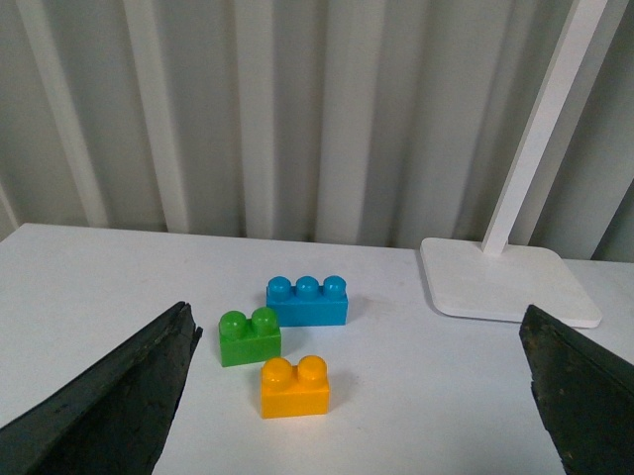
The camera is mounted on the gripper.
Prompt: Which is farther from the tips of the gripper's fingers, the blue brick at 307,304 or the yellow block at 291,390?
Response: the blue brick

Prompt: To avoid a collision with the green brick at 250,340, should the gripper sidestep left or right?
Response: right

Prompt: Is it true that advancing the gripper 0.1 m would make its fingertips undershoot the green brick at 250,340?
Response: yes

